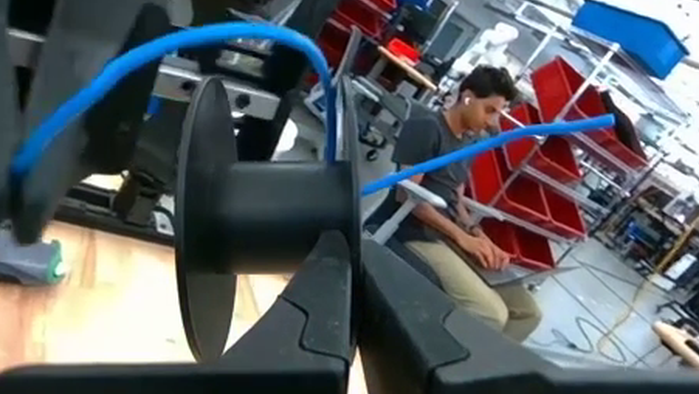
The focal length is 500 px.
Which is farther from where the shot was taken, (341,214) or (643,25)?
(643,25)

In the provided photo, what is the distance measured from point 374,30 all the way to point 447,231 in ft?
10.067

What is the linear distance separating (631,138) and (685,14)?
1.430 m

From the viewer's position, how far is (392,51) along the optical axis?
4412mm

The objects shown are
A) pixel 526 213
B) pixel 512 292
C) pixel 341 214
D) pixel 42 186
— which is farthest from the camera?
pixel 526 213

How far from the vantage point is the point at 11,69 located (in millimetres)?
94

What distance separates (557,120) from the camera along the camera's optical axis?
9.860 ft

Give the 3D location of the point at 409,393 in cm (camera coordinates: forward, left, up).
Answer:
(6.6, -0.8, -2.5)

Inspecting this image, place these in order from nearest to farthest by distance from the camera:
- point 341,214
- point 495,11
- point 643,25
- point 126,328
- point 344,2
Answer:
point 341,214 < point 126,328 < point 643,25 < point 344,2 < point 495,11

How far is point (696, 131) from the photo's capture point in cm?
485.3

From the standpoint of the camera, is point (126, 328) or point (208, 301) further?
point (126, 328)

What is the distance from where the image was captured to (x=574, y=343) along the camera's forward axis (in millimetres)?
3794

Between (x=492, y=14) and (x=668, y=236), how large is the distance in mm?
2772

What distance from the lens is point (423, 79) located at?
4.088m

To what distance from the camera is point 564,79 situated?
307.3cm

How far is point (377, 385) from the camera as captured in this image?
0.082 metres

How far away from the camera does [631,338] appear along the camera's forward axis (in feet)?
14.134

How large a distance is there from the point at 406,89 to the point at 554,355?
238.0 cm

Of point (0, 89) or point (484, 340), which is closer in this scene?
point (484, 340)

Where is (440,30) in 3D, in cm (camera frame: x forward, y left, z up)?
(493.3, -88.6, 163.7)

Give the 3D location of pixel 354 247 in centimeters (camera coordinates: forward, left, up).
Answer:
(9.8, -0.1, -1.0)

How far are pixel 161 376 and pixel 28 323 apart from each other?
0.544 m

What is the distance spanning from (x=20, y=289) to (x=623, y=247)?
19.120 feet
